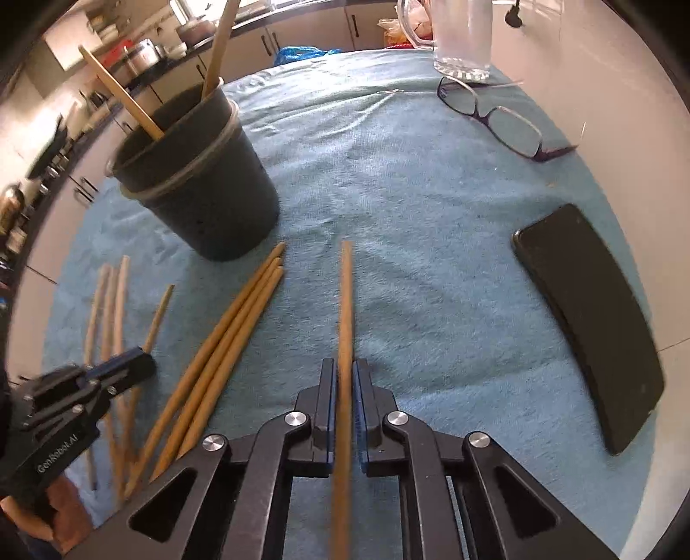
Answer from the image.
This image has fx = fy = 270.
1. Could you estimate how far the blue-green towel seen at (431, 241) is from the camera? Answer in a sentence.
The camera is 15 centimetres from the blue-green towel seen at (431, 241).
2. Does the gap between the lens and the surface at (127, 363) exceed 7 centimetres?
Yes.
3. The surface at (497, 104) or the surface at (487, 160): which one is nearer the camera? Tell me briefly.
Looks like the surface at (487, 160).
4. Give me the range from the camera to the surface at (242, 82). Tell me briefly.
32 centimetres or so.
